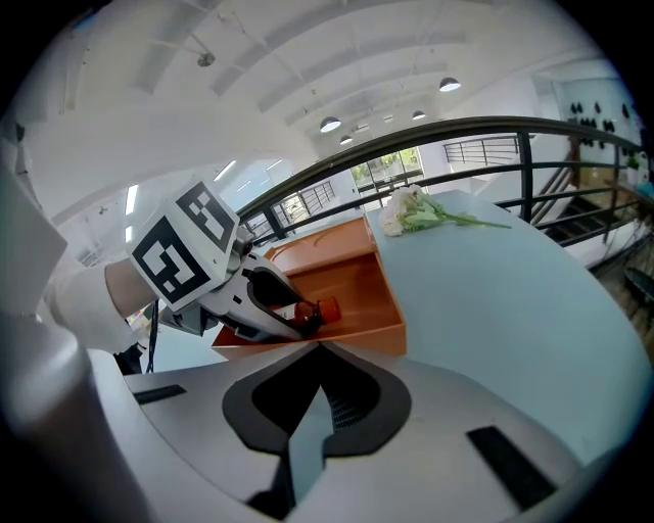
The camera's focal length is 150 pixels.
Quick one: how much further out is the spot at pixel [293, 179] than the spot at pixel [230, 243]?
Roughly 552 mm
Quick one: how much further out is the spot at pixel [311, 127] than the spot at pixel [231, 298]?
Roughly 3565 mm
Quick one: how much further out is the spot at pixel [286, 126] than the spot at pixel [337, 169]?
Roughly 2820 mm
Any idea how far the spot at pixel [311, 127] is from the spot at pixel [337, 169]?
Roughly 4845 mm
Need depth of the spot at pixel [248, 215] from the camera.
Roughly 837 mm
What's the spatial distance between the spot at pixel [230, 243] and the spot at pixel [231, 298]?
Roughly 49 mm
